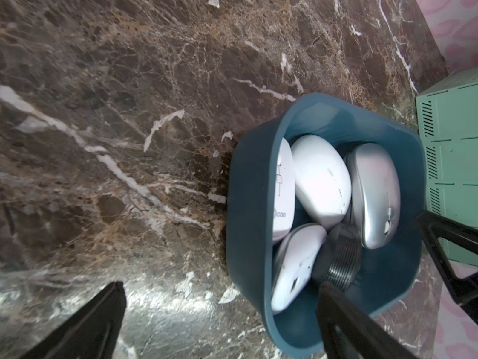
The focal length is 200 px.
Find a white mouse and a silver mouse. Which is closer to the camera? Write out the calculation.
White mouse: pixel (320, 170), depth ~ 18.8 cm
Silver mouse: pixel (372, 213), depth ~ 21.4 cm
Comparison: 18.8 < 21.4
Answer: white mouse
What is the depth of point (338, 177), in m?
0.197
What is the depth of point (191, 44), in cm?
15.7
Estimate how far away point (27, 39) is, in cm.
11.1
